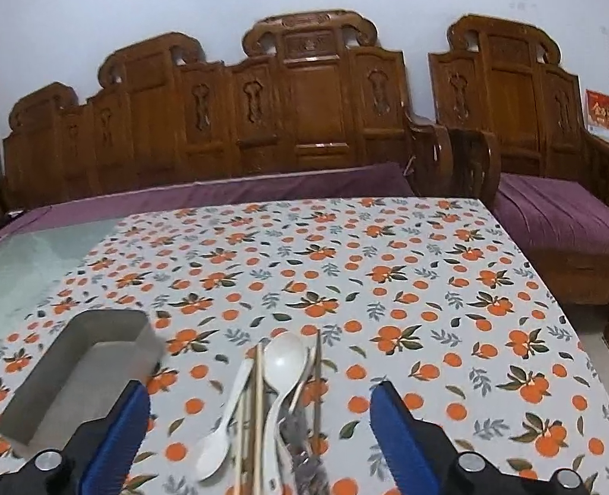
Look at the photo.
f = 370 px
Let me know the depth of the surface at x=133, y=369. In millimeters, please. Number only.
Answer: 333
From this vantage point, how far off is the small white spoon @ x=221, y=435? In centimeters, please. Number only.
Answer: 29.7
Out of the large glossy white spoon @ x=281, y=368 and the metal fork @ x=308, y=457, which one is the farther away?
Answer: large glossy white spoon
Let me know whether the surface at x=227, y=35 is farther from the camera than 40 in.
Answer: yes
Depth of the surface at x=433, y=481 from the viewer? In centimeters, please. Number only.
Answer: 6.9
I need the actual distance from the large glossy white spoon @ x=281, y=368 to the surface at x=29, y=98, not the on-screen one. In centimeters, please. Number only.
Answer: 202.1
